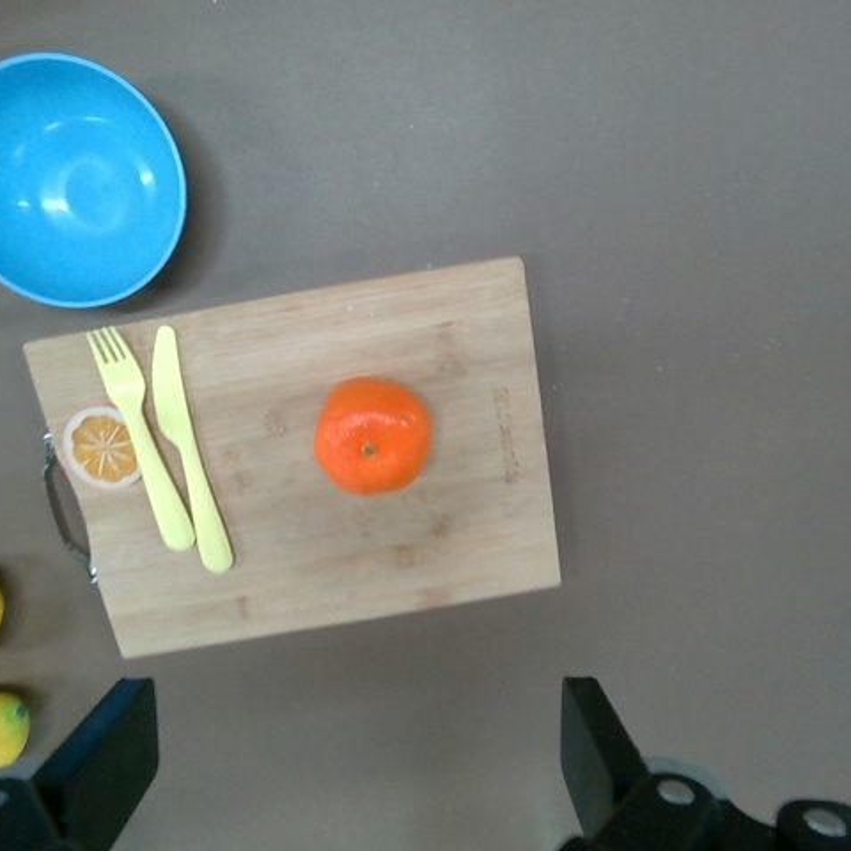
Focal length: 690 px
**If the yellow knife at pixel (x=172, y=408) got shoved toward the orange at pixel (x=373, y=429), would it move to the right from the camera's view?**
Yes.

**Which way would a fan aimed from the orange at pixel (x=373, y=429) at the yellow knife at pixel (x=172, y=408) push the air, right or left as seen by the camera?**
Left.

